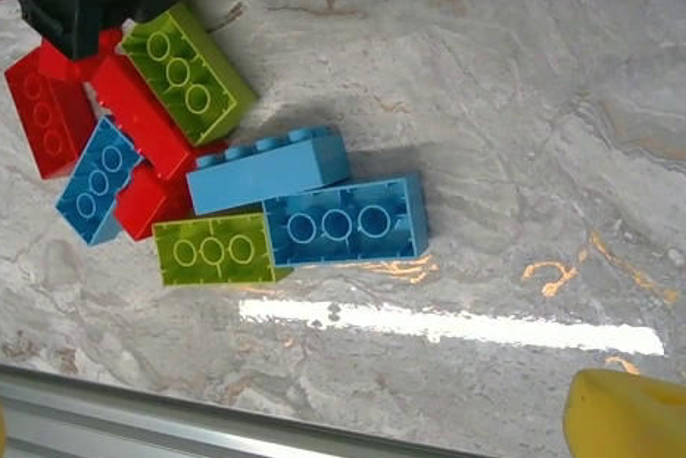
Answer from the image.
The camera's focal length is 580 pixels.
- the light blue brick seen at (302, 161) width estimate: 2.4cm
- greater camera distance (the lime green lego seen at (181, 65), the light blue brick seen at (302, 161)): the lime green lego
